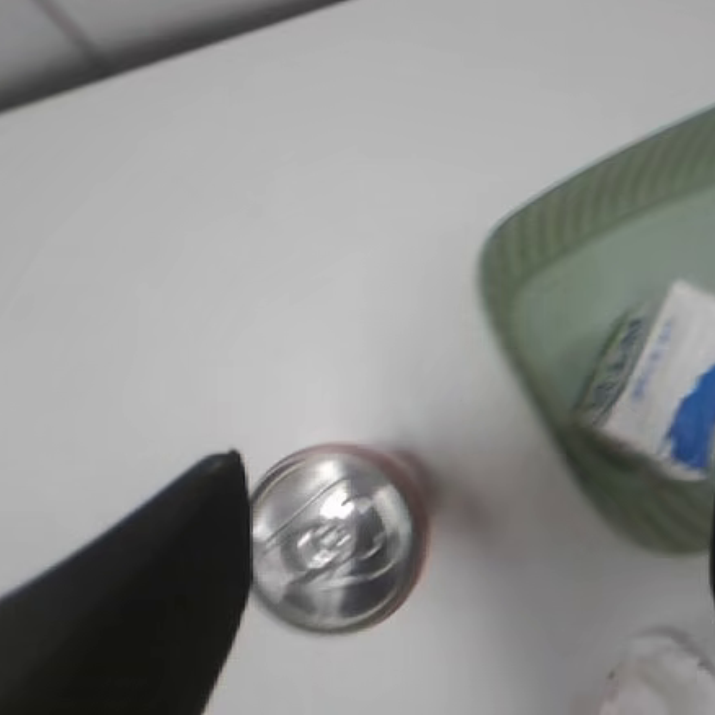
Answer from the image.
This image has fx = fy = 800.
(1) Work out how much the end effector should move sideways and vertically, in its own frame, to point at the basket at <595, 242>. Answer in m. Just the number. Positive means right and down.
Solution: [0.067, 0.055]
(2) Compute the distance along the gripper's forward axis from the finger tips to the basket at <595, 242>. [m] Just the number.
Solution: 0.312
